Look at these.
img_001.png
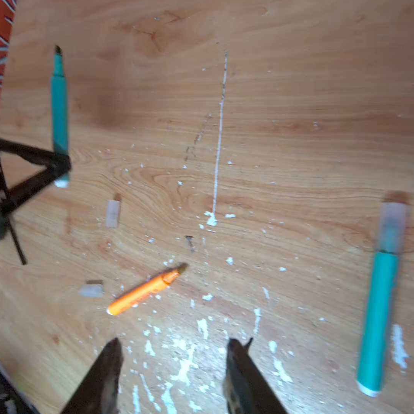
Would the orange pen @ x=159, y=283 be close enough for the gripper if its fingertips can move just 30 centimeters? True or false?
true
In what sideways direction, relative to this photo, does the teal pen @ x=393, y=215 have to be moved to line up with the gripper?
left
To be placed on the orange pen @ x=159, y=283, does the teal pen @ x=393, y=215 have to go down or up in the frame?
down
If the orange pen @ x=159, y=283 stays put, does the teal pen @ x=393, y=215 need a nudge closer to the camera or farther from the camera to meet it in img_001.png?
farther
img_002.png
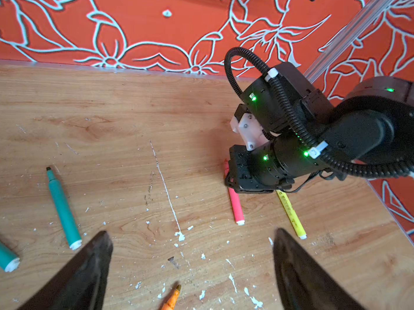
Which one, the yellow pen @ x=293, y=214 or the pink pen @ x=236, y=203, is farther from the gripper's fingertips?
yellow pen
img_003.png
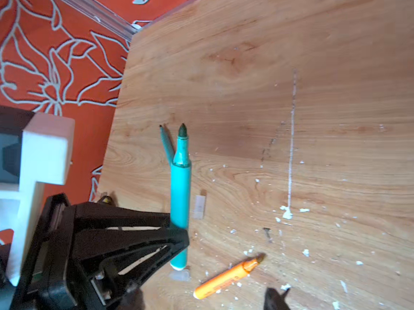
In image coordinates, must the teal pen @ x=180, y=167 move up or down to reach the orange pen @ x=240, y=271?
down
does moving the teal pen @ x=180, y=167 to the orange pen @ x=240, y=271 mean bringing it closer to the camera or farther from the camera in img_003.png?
farther
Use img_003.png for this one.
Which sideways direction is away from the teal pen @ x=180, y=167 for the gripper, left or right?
right
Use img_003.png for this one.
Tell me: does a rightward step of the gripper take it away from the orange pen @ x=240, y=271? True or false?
false
